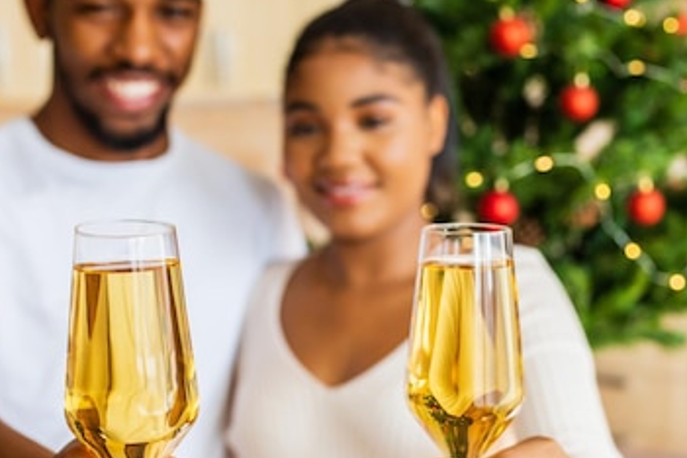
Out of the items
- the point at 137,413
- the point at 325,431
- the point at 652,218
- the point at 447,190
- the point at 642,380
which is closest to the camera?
the point at 137,413

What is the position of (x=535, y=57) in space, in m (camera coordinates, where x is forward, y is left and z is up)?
(1.64, -0.29, 0.26)

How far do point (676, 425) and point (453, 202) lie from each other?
196 cm

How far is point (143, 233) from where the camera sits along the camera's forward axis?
63 centimetres

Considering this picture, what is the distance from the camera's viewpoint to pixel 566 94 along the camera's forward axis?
1571 mm

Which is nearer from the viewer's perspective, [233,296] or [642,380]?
[233,296]

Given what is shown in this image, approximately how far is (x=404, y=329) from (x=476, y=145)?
661 millimetres

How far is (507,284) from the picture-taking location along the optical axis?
0.70m

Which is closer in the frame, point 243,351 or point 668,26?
point 243,351

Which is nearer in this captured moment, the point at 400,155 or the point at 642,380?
the point at 400,155

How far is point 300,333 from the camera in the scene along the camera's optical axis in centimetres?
105

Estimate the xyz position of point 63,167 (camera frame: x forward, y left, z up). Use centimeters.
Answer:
(109, 27, 6)

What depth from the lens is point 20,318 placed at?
1032mm

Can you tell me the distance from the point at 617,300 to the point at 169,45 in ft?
2.68

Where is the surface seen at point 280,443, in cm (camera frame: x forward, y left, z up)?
(100, 6, -20)

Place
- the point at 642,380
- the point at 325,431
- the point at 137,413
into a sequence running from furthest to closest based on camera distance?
1. the point at 642,380
2. the point at 325,431
3. the point at 137,413

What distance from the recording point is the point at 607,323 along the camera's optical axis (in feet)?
5.34

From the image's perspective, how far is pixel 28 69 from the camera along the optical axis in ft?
8.18

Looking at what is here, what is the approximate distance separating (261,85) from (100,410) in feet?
8.63

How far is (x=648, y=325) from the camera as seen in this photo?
1.63 metres

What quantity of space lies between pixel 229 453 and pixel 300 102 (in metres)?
0.36

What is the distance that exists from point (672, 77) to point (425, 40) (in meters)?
0.64

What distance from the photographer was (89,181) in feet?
3.57
